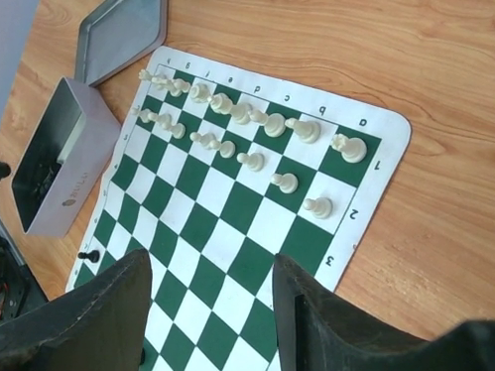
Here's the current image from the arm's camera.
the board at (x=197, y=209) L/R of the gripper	Left
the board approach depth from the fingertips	17.8 cm
